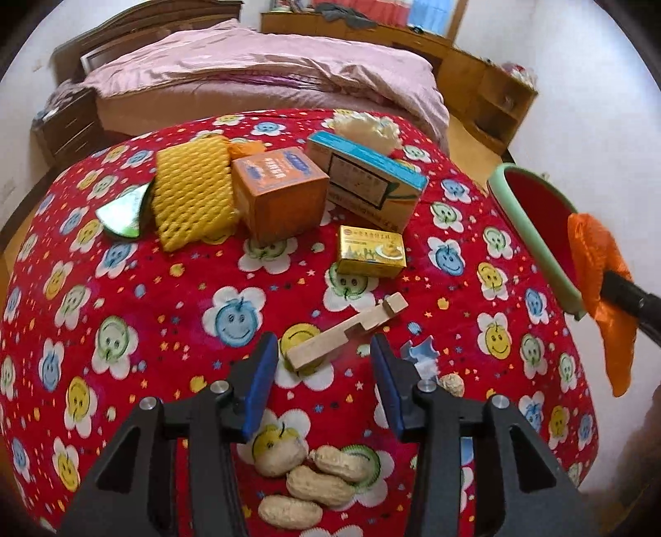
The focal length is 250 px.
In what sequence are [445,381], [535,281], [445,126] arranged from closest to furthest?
[445,381] → [535,281] → [445,126]

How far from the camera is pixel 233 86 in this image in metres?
0.674

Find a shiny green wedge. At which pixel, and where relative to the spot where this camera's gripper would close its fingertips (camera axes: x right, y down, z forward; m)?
(124,217), offset (-0.163, -0.080, 0.022)

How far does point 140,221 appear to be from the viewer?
0.147 meters

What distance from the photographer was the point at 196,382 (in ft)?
0.369

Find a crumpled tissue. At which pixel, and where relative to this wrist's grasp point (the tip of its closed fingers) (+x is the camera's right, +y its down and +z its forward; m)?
[366, 128], offset (0.037, -0.171, 0.079)

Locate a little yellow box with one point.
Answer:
(371, 253)

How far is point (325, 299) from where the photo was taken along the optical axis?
150 millimetres

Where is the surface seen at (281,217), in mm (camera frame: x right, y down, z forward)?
(-28, -34, 150)

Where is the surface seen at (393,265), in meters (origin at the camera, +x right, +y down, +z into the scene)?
(0.040, -0.005, 0.152)

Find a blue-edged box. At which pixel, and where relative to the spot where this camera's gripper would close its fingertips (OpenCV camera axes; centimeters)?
[368,182], offset (2.8, -9.7, 3.5)

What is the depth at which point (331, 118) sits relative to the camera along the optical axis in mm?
296

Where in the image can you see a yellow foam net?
(192, 194)

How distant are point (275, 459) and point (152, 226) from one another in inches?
7.06

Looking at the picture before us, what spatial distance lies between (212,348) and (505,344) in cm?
19.6

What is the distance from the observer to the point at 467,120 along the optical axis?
1.995m

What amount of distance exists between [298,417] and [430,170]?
270 mm

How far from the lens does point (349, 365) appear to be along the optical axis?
0.131m

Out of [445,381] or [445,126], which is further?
[445,126]

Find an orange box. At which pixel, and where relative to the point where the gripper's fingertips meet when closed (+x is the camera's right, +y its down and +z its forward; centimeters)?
[281, 194], offset (-2.6, -7.9, 0.6)

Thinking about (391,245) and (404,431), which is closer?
(404,431)

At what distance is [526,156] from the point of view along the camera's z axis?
4.540 feet

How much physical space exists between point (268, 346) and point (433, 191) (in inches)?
8.51
